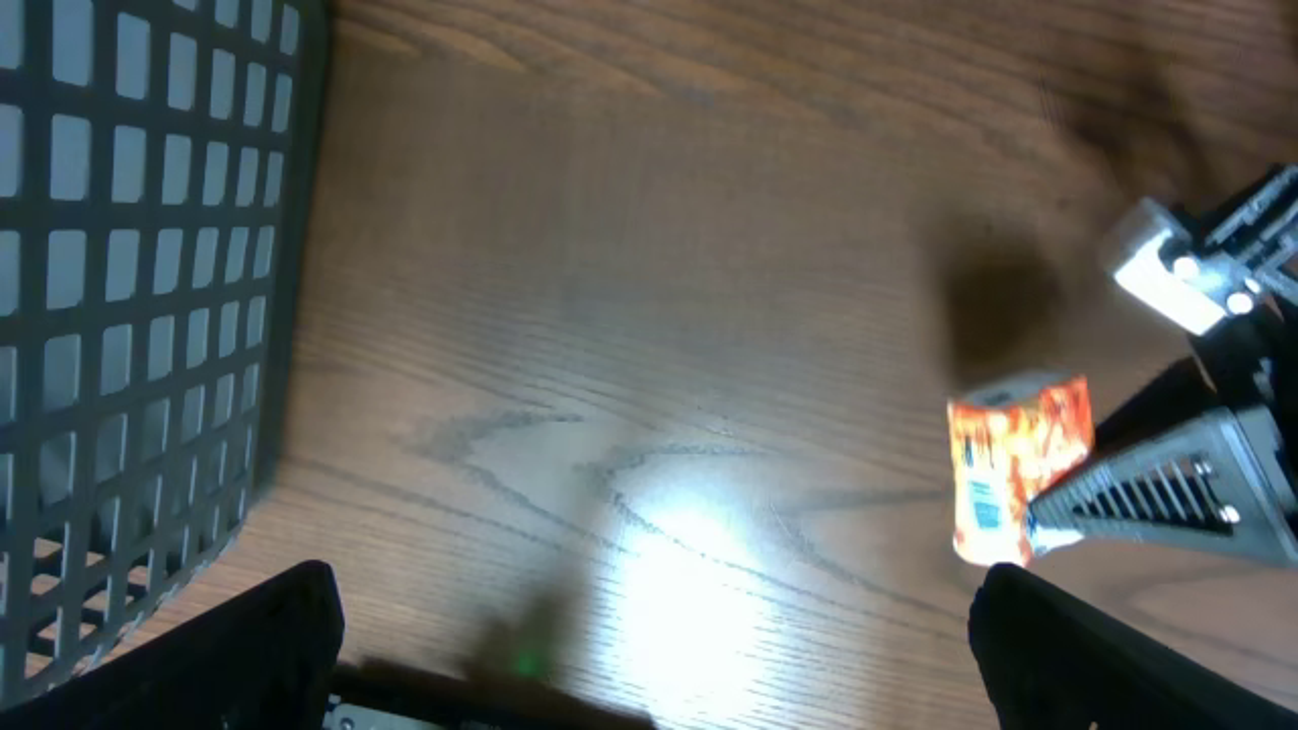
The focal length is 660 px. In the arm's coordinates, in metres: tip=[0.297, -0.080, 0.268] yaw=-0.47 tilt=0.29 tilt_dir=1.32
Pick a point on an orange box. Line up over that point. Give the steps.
Orange box: pixel (1021, 422)
Going straight down, the gripper lands at: (684, 341)
Error right in the picture ≈ 0.132 m
Error up in the picture ≈ -0.013 m
Picture right, in the arm's axes = (cos(yaw), sin(yaw)) = (cos(-0.47), sin(-0.47)) = (0.892, -0.453)
Picture up, in the arm's axes = (-sin(yaw), cos(yaw)) = (0.453, 0.892)
Move = error right × picture right + error up × picture up = 0.132 × (0.892, -0.453) + (-0.013) × (0.453, 0.892) = (0.112, -0.071) m
New position = tip + move = (0.297, -0.080) + (0.112, -0.071) = (0.409, -0.151) m
Distance to move = √(0.112² + (-0.071)²) = 0.133 m
Already lined up (within 0.02 m)? 0.133 ≥ 0.02, so no
